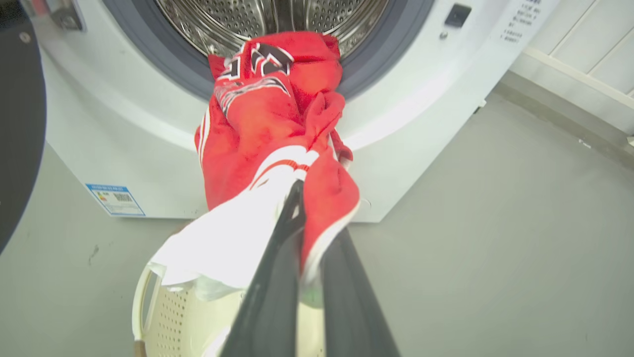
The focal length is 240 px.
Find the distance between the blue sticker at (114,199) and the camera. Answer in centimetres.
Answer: Looks like 46.1 cm.
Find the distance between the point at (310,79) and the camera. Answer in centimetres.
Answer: Looks like 26.9 cm.
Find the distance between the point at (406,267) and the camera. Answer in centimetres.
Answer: Looks like 59.2 cm.
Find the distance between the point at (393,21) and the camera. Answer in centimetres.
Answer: Looks like 28.3 cm.
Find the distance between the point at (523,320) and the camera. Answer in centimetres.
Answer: Looks like 55.7 cm.
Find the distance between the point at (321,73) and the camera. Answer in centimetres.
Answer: Looks like 27.4 cm.
